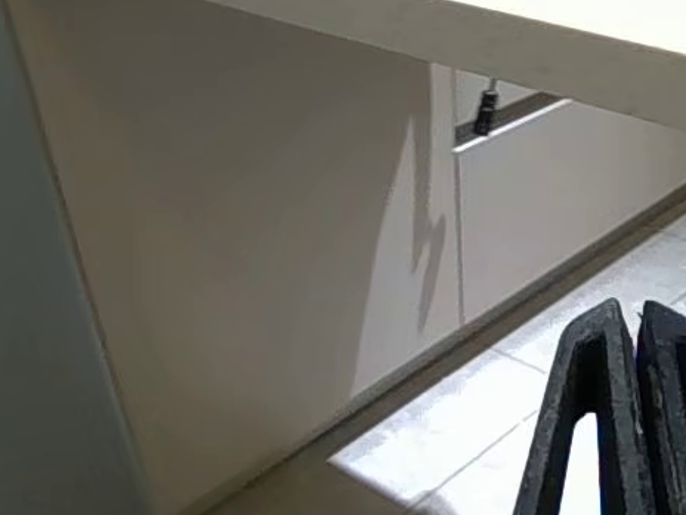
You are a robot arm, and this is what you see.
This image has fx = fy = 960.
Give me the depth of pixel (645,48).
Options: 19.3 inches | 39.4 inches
19.3 inches
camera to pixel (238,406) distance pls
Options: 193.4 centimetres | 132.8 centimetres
132.8 centimetres
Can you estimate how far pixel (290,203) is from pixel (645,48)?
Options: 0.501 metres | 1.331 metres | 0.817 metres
0.817 metres
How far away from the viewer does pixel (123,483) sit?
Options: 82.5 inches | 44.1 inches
44.1 inches
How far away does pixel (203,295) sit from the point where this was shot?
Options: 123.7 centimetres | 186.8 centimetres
123.7 centimetres
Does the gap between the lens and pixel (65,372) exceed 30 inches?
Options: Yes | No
Yes
